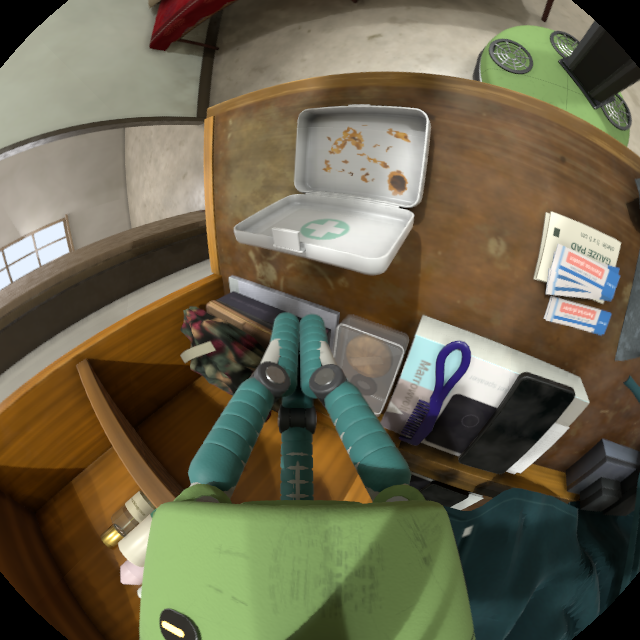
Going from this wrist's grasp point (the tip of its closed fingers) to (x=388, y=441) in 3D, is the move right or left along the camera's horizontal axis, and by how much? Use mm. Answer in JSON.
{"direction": "right", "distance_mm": 31}

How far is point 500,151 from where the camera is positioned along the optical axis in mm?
139

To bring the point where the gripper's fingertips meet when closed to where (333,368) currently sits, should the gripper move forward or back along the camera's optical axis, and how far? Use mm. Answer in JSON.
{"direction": "back", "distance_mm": 38}

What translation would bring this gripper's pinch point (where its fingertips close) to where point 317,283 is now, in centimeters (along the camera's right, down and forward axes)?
(0.8, -5.7, 18.5)

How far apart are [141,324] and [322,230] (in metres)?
0.293

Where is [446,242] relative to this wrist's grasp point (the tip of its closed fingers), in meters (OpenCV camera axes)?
(0.134, -0.086, 0.080)

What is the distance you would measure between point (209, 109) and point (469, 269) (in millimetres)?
433

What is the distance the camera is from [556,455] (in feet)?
0.697

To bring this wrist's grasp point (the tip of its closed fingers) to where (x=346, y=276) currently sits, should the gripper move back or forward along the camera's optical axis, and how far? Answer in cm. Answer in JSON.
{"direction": "forward", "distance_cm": 15.8}

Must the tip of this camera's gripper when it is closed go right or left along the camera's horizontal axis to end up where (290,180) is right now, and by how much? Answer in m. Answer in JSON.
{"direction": "left", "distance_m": 0.024}

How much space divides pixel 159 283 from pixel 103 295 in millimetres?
265

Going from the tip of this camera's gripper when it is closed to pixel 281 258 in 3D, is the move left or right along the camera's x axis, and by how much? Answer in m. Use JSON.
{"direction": "left", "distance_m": 0.041}

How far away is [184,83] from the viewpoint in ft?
2.636

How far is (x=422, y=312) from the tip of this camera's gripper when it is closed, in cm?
17.9

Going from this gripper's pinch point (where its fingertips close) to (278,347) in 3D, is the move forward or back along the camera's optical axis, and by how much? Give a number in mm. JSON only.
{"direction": "back", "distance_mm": 24}

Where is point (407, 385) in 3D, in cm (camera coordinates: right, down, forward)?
(9.8, 7.3, 25.6)

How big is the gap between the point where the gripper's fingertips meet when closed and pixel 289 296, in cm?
22.0

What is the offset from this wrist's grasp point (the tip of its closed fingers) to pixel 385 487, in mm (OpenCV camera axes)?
(28, 33, -77)

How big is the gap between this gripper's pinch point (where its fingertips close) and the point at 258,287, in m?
0.254

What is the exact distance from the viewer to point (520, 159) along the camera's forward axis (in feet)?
0.431
